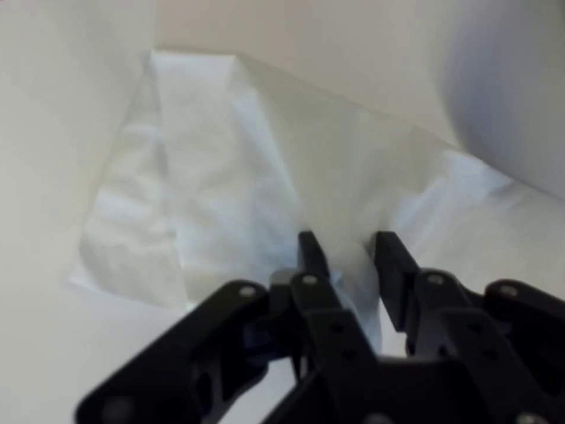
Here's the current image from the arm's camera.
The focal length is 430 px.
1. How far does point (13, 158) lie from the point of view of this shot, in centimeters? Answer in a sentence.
Point (13, 158) sits 16.3 centimeters from the camera.
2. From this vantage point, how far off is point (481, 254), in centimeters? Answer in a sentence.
From the viewpoint of this photo, point (481, 254) is 20.7 centimeters away.
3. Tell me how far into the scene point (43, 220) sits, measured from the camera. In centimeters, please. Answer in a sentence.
Point (43, 220) has a depth from the camera of 16.7 centimeters.
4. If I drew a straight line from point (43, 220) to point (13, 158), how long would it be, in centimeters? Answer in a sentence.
The distance from point (43, 220) to point (13, 158) is 2.6 centimeters.
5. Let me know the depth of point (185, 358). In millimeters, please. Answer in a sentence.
The range from the camera to point (185, 358) is 93 millimeters.
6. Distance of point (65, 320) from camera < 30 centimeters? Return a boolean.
true
